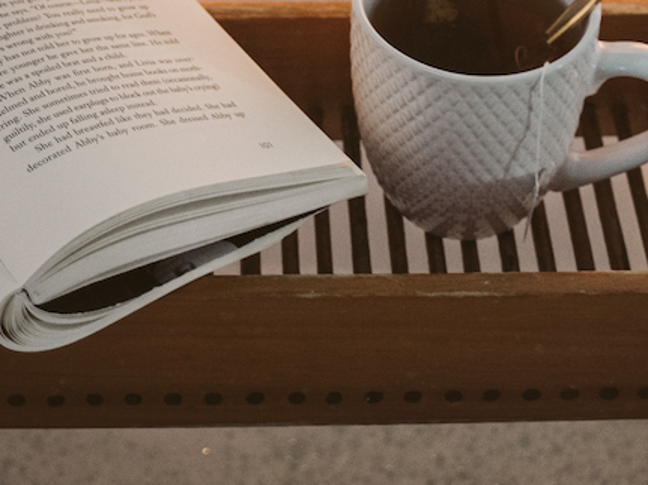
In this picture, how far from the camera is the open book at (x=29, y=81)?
About 49.6 centimeters
